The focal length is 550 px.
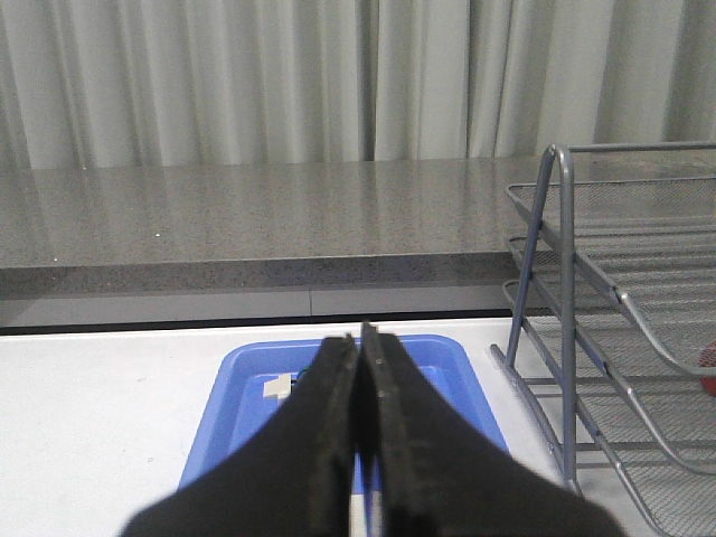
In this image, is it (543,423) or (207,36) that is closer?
(543,423)

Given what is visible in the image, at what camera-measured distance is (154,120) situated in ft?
3.925

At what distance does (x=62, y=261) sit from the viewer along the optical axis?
709 mm

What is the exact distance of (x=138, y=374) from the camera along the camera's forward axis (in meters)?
0.628

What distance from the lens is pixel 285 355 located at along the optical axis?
2.015 ft

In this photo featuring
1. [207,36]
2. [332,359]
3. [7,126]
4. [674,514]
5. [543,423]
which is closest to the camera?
[332,359]

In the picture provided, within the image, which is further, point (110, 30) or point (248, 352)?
point (110, 30)

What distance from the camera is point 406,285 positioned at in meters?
0.724

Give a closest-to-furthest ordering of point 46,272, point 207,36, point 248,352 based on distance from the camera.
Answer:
point 248,352
point 46,272
point 207,36

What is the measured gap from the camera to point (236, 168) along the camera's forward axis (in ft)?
3.951

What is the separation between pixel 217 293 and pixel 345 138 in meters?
0.598

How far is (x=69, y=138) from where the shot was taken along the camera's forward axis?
49.09 inches

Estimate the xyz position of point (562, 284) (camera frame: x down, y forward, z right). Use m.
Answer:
(0.032, 0.427, 0.157)

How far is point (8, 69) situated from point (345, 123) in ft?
2.395

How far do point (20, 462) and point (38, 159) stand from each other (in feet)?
2.994

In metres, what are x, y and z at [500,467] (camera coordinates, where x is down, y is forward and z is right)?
(0.028, 0.069, 0.018)

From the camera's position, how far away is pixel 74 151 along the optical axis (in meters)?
1.259

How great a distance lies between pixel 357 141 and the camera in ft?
3.950

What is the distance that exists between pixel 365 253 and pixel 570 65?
777mm

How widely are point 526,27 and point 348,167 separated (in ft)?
1.525

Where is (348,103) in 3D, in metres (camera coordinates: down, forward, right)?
(-0.301, 1.179, -0.023)

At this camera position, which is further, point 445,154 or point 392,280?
point 445,154

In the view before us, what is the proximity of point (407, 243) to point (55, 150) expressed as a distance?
916 millimetres
